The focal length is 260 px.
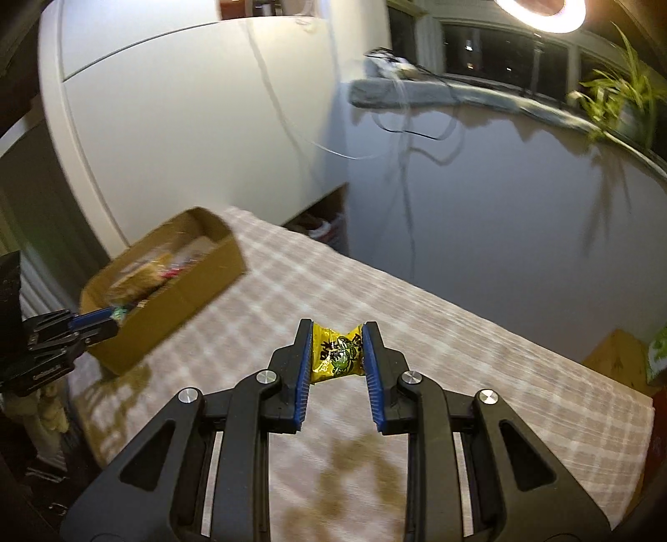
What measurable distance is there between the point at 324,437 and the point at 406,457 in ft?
0.23

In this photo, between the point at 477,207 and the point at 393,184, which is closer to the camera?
the point at 477,207

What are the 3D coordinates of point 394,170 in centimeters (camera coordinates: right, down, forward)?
(15.8, -25.0, 64.5)

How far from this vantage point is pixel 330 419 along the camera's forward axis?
0.19m

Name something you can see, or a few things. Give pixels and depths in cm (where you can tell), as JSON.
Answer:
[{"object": "box", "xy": [183, 292], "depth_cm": 26.3}, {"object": "yellow candy packet", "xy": [337, 355], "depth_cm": 10.9}, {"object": "green package", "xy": [658, 355]}, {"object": "plaid-covered table", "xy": [458, 355], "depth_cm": 21.5}]

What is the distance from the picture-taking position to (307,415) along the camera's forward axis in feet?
0.64

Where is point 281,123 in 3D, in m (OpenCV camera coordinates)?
(-0.122, -0.318, 0.513)

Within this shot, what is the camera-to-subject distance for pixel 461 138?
472mm

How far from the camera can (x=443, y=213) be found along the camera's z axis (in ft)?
2.03

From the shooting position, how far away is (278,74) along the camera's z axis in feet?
1.45

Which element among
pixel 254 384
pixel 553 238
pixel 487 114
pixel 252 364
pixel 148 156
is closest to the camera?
pixel 254 384

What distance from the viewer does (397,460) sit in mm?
155

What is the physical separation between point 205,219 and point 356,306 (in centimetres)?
28.6

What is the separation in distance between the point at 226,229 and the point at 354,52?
627 mm

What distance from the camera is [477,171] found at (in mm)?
491

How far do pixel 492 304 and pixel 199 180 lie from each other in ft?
2.64

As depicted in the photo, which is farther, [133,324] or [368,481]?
[133,324]

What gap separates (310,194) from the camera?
680mm
